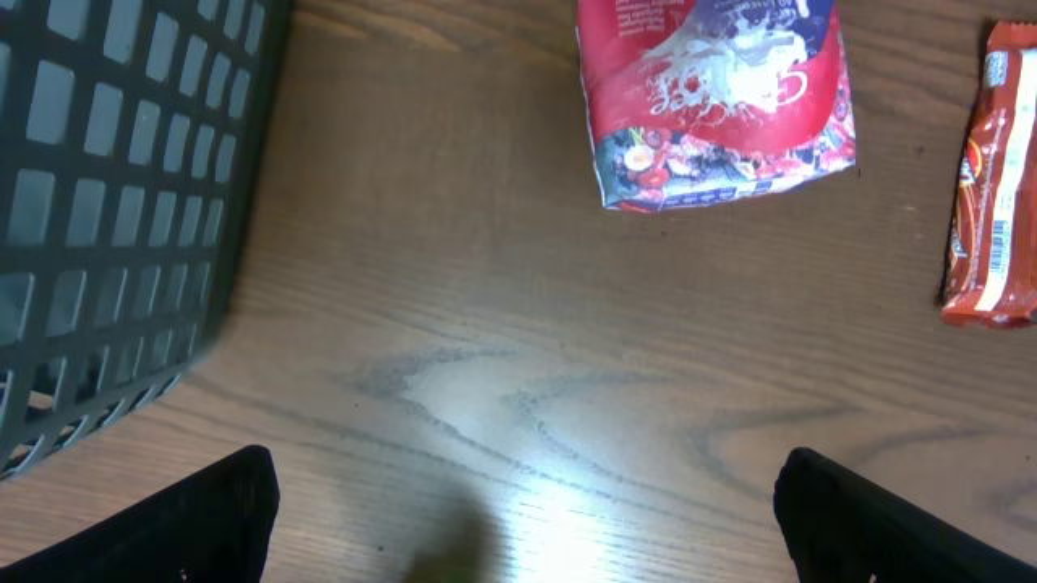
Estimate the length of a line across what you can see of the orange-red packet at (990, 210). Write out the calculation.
True span ≈ 17.0 cm
Edges: (990, 41), (990, 326)
Apparent span = 326 - 41 = 285 px
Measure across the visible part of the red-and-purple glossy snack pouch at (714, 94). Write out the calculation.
True span ≈ 13.5 cm
Edges: (588, 109), (849, 79)
Apparent span = √((849 - 588)² + (109 - 79)²) = 263 px
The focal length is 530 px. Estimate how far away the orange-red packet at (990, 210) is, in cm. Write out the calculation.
Distance = focal length · true span / apparent span = 530 · 17.0 / 285 = 31.6 cm
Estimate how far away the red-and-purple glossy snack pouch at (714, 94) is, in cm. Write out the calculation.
Distance = focal length · true span / apparent span = 530 · 13.5 / 263 = 27.2 cm
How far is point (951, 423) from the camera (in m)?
0.326
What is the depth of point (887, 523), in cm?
6.8
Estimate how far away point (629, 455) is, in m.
0.340
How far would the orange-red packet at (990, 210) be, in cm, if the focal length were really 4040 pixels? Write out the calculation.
Distance = focal length · true span / apparent span = 4040 · 17.0 / 285 = 241.0 cm
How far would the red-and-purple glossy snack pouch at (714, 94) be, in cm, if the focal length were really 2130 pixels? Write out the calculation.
Distance = focal length · true span / apparent span = 2130 · 13.5 / 263 = 109.3 cm
